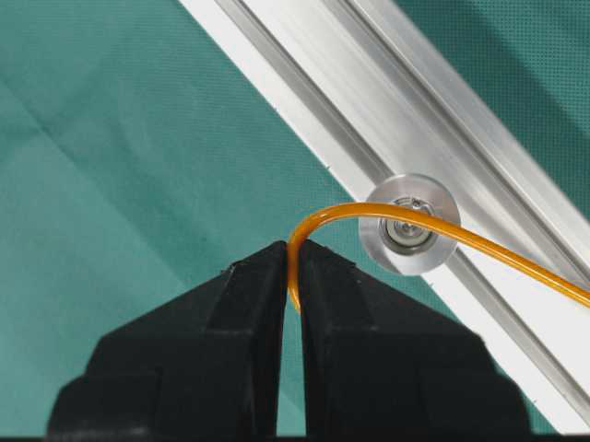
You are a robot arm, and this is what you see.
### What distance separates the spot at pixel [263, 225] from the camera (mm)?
Estimated at 262 mm.

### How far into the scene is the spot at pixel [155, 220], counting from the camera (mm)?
272 mm.

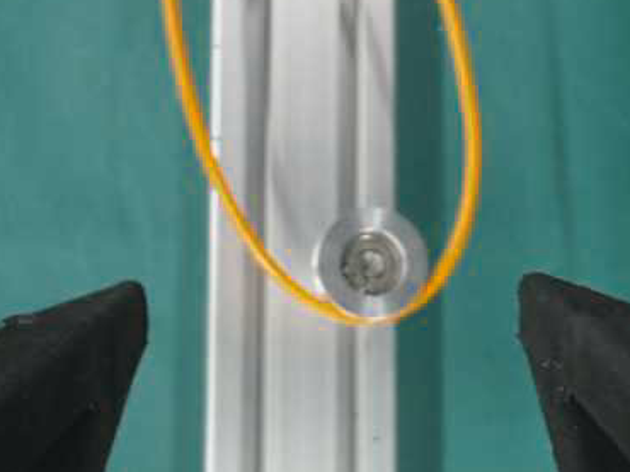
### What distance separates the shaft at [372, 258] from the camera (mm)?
Estimated at 309 mm.

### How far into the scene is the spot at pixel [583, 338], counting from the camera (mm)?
123 mm.

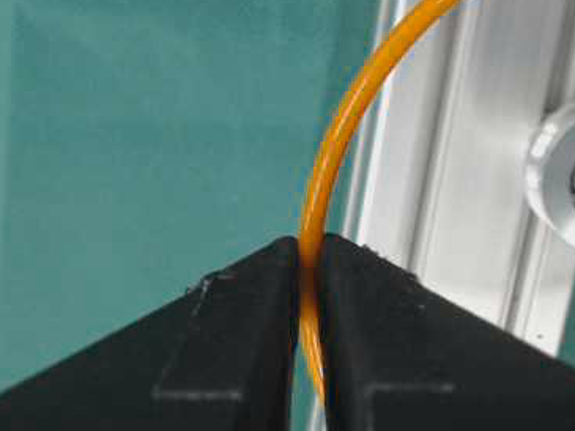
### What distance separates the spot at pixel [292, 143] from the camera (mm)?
Estimated at 273 mm.

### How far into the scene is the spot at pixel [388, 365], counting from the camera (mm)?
93 mm.

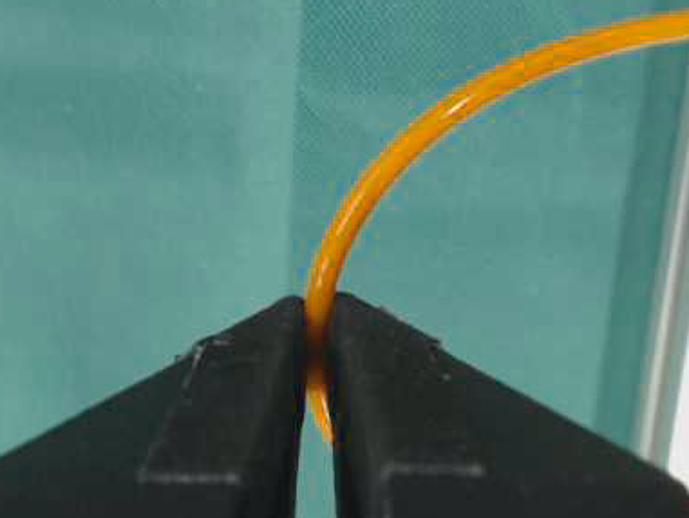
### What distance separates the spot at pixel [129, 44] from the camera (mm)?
Estimated at 268 mm.

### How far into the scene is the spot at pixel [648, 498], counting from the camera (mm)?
82 mm.

